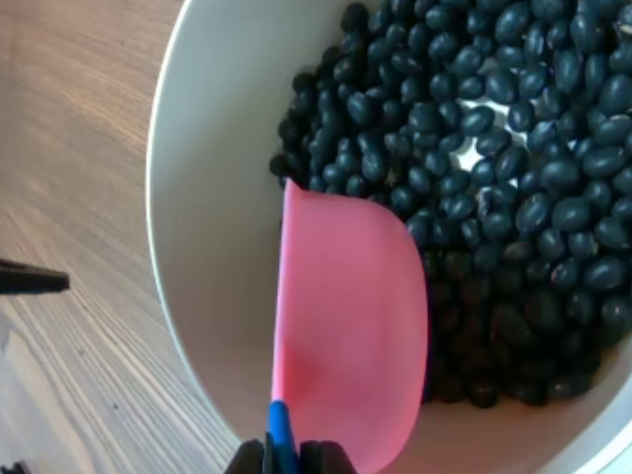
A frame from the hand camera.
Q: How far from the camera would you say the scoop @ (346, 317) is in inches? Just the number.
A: 4.9
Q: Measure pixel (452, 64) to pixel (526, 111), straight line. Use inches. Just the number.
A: 1.1
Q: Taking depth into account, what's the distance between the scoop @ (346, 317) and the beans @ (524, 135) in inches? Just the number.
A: 3.4
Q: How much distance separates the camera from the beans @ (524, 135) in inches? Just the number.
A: 6.9
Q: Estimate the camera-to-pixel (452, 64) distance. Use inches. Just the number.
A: 7.2
